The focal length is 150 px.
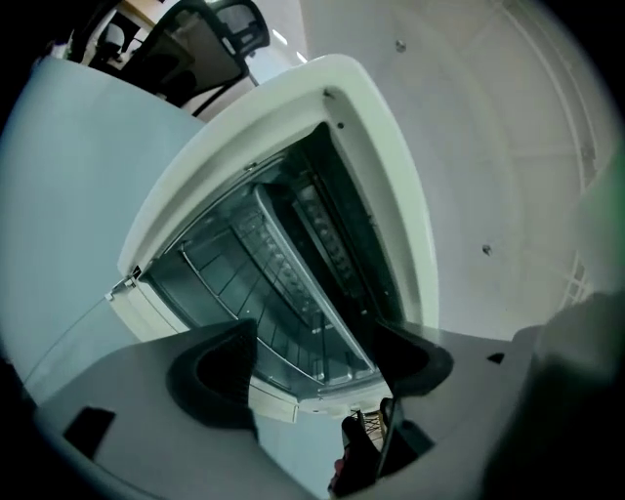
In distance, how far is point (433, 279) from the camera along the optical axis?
7.9 centimetres

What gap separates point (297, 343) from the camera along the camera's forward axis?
31.9cm

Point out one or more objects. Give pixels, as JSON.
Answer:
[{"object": "wire rack", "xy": [220, 278]}, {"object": "metal baking tray", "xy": [293, 273]}]

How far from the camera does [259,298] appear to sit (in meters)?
0.207

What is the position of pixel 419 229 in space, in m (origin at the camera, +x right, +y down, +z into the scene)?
(0.054, -0.010, 0.067)

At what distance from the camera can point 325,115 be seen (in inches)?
2.15

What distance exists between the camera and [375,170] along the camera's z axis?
61mm

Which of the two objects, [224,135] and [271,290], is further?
[271,290]

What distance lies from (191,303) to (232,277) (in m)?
0.067

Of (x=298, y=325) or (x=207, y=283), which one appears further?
(x=298, y=325)

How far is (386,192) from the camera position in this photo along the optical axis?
6.4cm

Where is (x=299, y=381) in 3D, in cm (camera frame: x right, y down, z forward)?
(-3.0, 26.6, 23.6)

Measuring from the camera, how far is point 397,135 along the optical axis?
5.0 cm

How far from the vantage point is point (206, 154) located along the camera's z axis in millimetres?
53

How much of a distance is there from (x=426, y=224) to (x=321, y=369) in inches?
12.32

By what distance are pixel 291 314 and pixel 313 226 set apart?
0.764 feet

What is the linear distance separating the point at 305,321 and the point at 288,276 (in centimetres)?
13.3

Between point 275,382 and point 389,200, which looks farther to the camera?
point 275,382
